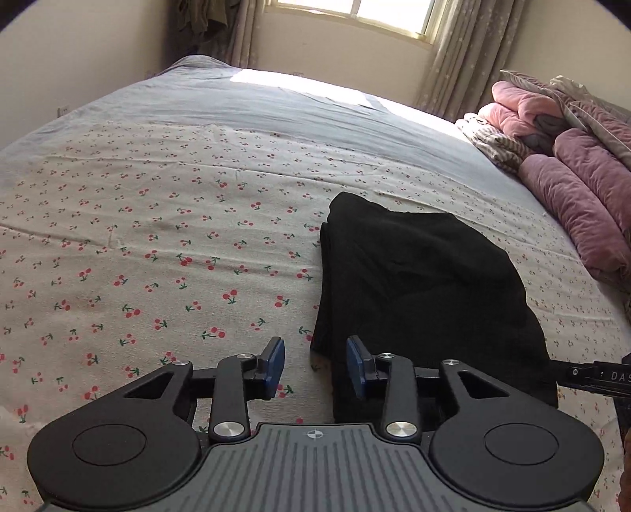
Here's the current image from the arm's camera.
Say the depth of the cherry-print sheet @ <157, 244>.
0.274 m.

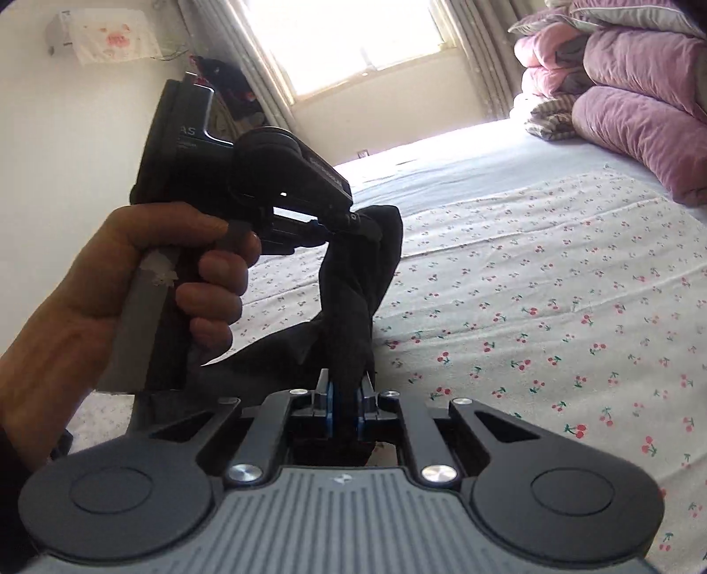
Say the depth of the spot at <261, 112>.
2.171 m.

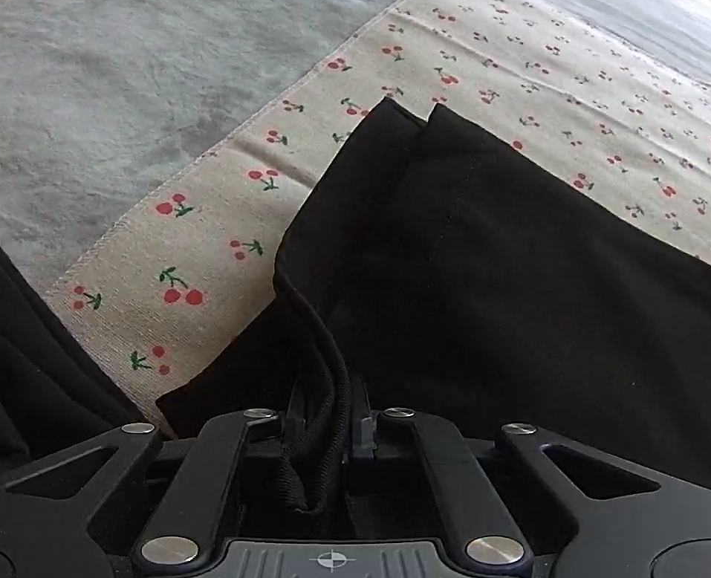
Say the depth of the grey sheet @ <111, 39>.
0.280 m.

